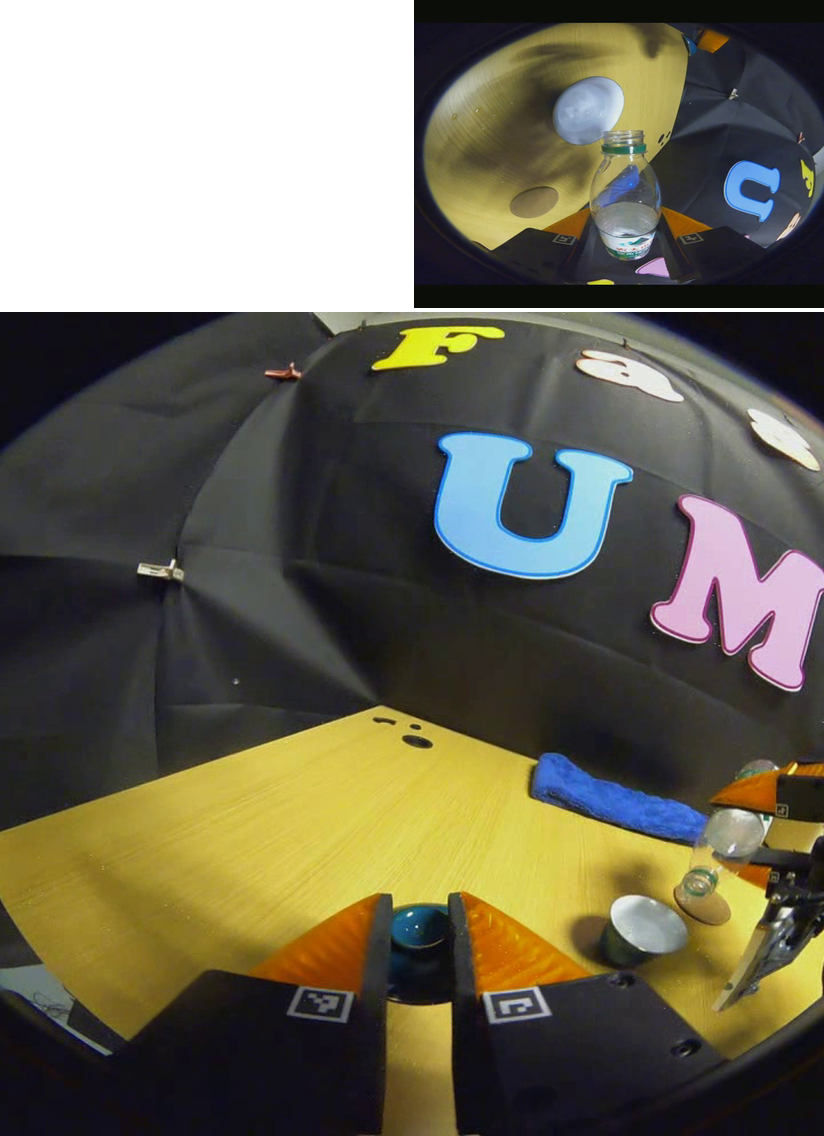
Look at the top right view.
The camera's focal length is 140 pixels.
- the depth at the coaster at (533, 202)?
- 16.9 cm.
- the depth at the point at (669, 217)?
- 10.7 cm.
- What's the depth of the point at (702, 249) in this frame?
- 5.1 cm.
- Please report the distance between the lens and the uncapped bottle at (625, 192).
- 9.7 cm.
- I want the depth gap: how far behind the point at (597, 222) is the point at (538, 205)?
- 7.5 cm.
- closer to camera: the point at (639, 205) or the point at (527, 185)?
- The point at (639, 205).
